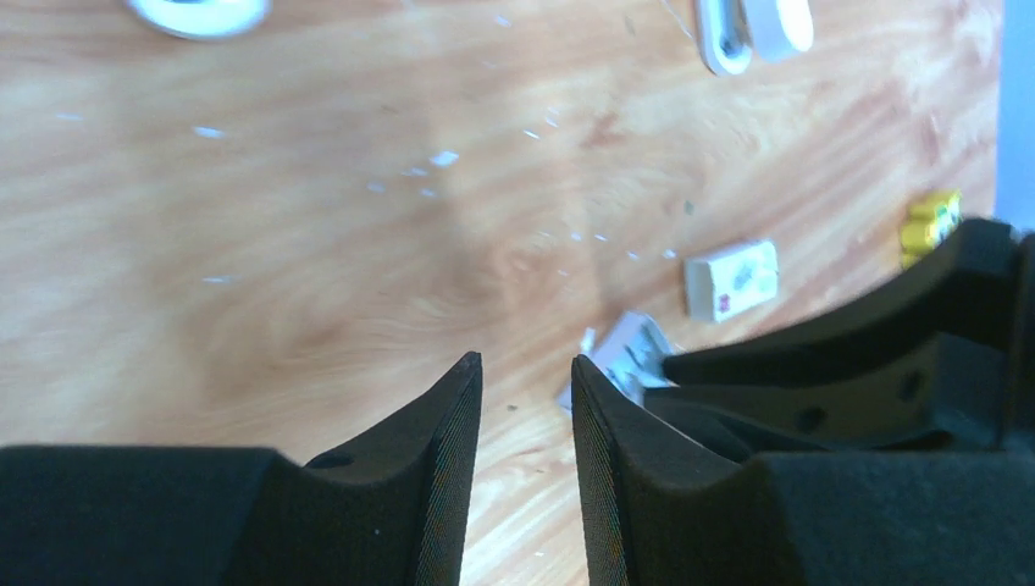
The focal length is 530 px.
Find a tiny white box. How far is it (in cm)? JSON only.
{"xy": [731, 275], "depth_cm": 25.9}
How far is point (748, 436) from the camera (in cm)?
17.0
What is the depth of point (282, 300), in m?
0.158
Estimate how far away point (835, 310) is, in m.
0.164
